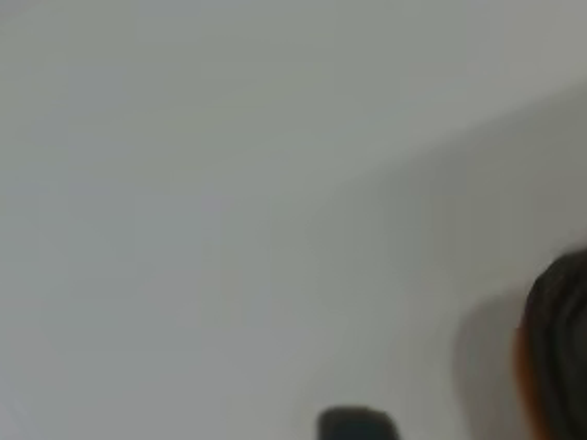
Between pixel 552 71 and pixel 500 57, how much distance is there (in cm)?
2.9

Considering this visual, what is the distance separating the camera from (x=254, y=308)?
659 millimetres

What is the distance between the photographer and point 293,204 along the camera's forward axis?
0.67m

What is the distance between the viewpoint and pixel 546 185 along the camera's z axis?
67.9cm

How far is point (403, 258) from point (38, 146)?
205mm

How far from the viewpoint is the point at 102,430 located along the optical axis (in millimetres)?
642

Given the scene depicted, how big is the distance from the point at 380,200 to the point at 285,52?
9.9 centimetres

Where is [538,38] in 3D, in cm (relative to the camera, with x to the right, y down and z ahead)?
(13.3, -9.9, 70.2)

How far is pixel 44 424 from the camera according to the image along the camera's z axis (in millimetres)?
642

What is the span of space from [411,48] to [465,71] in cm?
3.2

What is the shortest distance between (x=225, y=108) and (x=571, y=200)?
189mm

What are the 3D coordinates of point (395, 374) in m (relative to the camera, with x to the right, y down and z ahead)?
(0.051, 0.078, 0.651)

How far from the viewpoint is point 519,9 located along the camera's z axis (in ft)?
2.32

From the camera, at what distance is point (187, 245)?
0.67 meters

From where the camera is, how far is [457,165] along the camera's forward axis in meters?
0.68

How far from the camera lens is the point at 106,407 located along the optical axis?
0.65 m

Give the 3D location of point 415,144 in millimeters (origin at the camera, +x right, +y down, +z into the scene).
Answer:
(65, -41, 684)

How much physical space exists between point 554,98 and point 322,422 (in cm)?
21.8
